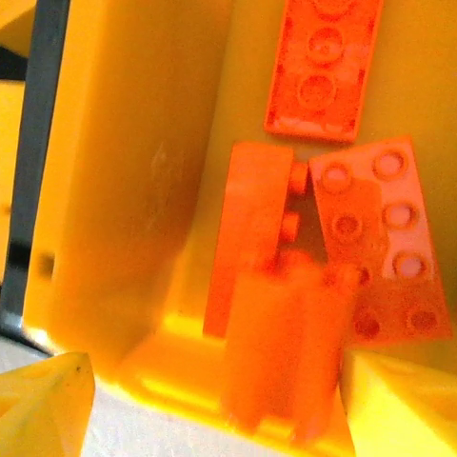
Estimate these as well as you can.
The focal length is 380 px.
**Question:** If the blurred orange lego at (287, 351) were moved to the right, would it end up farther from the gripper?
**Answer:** yes

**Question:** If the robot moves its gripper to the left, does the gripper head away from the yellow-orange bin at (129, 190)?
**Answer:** no

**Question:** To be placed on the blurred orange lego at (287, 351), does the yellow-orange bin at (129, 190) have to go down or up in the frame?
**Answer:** down

